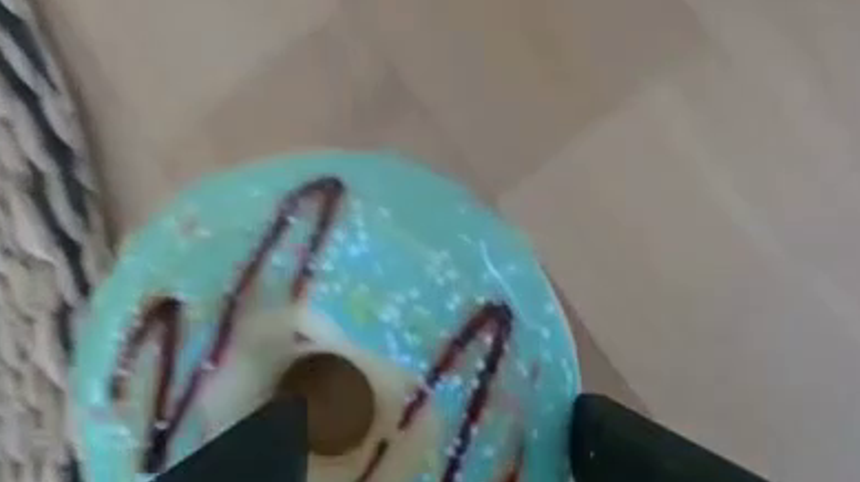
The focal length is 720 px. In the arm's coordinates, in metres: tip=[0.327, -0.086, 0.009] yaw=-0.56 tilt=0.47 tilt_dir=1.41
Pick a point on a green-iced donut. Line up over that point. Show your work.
Green-iced donut: pixel (202, 323)
Spot straight below the gripper: (446, 441)
Gap right in the image ≈ -0.033 m
Gap up in the image ≈ 0.017 m
Image right, in the arm's axes = (cos(yaw), sin(yaw)) = (cos(-0.56), sin(-0.56)) = (0.847, -0.531)
Image up, in the arm's axes = (-sin(yaw), cos(yaw)) = (0.531, 0.847)
Move = gap right × image right + gap up × image up = -0.033 × (0.847, -0.531) + 0.017 × (0.531, 0.847) = (-0.019, 0.032) m
New position = tip + move = (0.327, -0.086) + (-0.019, 0.032) = (0.308, -0.054) m
Length of the move = √((-0.019)² + 0.032²) = 0.037 m
Already lined up (within 0.02 m)? 0.037 ≥ 0.02, so no
